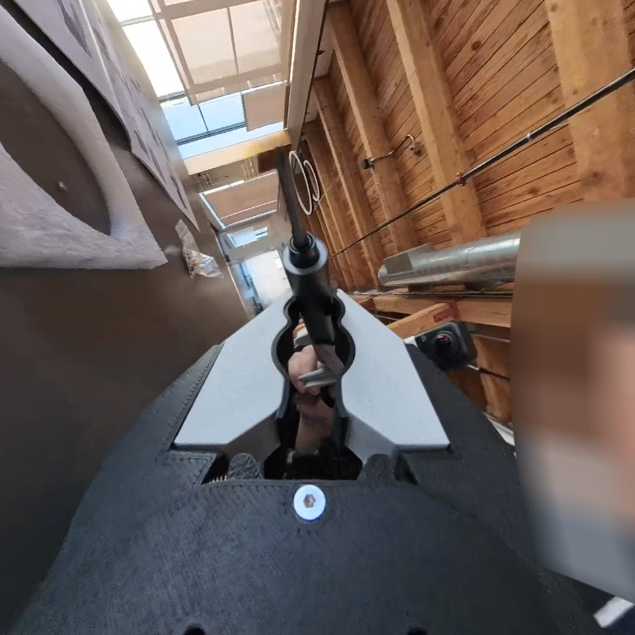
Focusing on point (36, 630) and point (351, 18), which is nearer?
point (36, 630)

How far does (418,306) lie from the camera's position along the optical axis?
3486 millimetres

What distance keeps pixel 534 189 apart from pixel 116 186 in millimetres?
2952

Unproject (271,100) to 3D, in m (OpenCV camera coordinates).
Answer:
(-0.850, -4.025, 4.946)

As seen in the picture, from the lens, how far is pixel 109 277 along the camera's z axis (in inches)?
5.50

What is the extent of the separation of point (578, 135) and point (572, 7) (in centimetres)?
62.2

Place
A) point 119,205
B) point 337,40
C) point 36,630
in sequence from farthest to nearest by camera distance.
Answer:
1. point 337,40
2. point 119,205
3. point 36,630

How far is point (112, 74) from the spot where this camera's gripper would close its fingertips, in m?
0.36

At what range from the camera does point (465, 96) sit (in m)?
2.46

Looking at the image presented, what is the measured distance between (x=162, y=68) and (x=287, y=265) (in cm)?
559.1

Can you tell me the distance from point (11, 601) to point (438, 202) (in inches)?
151.90

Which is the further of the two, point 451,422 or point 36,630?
point 451,422

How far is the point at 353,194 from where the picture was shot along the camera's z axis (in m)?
4.97

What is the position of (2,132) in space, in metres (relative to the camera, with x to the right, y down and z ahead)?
(-0.126, -0.074, 0.106)

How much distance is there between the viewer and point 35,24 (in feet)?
0.55

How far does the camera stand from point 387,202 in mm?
3837

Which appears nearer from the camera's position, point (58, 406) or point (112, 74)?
point (58, 406)

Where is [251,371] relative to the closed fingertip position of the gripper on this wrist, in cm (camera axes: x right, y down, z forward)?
(-2.0, 3.2, -6.8)

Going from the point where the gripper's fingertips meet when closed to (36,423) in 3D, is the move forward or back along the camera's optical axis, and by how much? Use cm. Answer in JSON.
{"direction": "back", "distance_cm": 7.7}

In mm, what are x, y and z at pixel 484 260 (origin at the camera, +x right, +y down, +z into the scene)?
(1284, -437, 2054)

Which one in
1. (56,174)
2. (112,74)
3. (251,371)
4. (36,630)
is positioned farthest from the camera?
(112,74)

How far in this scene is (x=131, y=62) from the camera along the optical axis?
45.6 cm

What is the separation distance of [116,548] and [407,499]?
5.1 centimetres

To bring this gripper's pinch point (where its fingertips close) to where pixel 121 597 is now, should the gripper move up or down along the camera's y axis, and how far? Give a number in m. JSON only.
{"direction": "down", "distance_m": 0.056}

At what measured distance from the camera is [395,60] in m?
3.11

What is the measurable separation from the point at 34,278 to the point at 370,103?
4719 millimetres

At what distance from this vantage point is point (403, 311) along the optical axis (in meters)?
3.90
